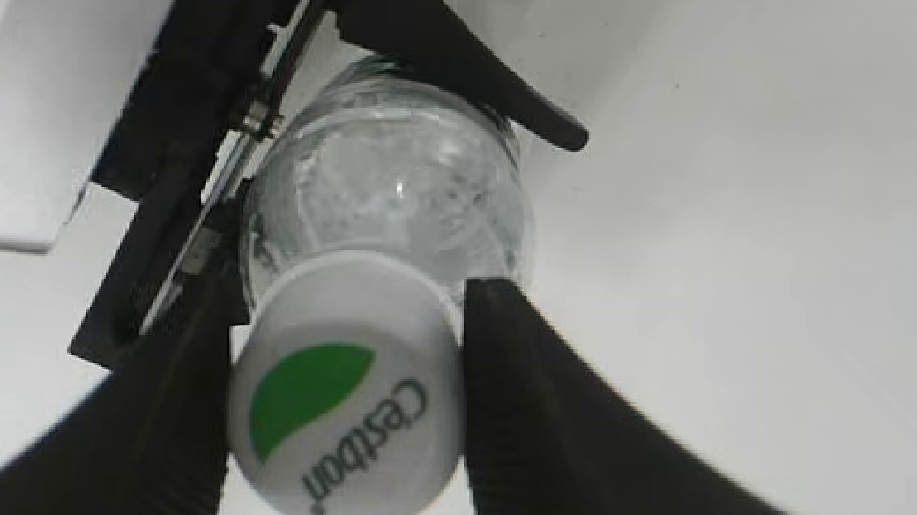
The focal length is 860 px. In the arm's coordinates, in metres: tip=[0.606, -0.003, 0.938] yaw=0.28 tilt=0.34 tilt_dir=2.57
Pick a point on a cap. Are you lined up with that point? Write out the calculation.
Cap: pixel (346, 415)
Where the gripper would land: (350, 345)
Gap right in the image ≈ 0.005 m
Gap up in the image ≈ 0.004 m
Image right, in the arm's axes = (cos(yaw), sin(yaw)) = (cos(0.28), sin(0.28)) = (0.961, 0.276)
Image up, in the arm's axes = (-sin(yaw), cos(yaw)) = (-0.276, 0.961)
Move = gap right · image right + gap up · image up = 0.005 · (0.961, 0.276) + 0.004 · (-0.276, 0.961) = (0.004, 0.005) m
Target = tip + move = (0.606, -0.003) + (0.004, 0.005) = (0.610, 0.002) m
Distance to move = √(0.004² + 0.005²) = 0.006 m
Lined up (within 0.02 m)? 0.006 < 0.02, so yes
